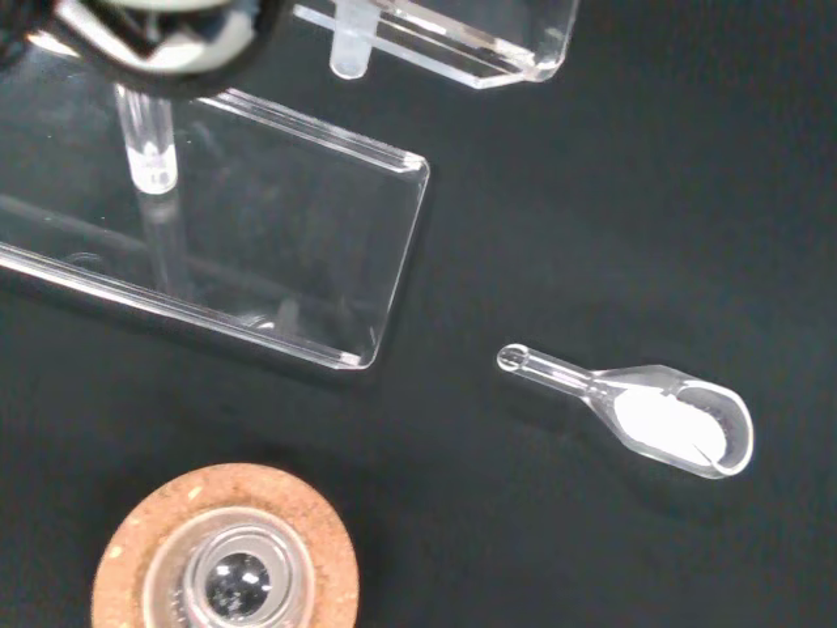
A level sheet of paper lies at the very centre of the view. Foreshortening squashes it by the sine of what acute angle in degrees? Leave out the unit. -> 67
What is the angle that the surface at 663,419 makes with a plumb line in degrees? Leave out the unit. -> 72
